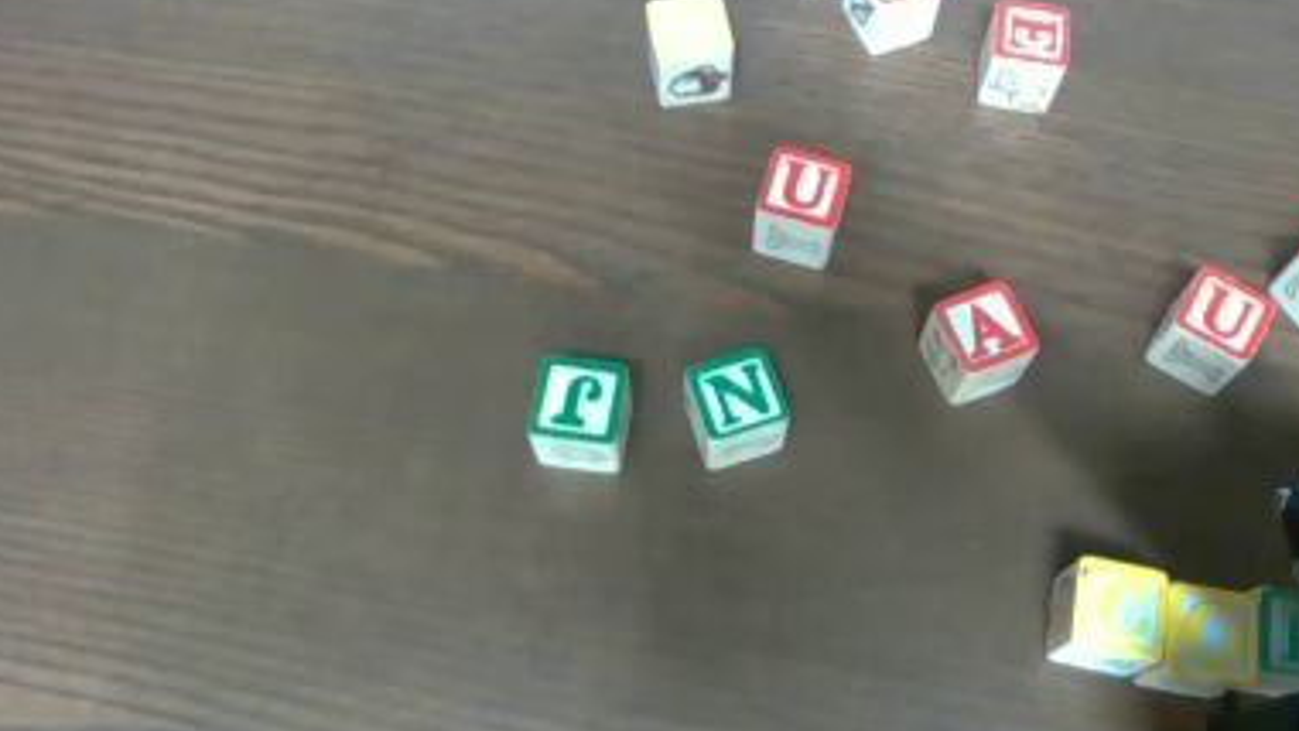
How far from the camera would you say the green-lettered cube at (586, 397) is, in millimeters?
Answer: about 374 mm
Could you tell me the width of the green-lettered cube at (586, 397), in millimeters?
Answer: about 31 mm
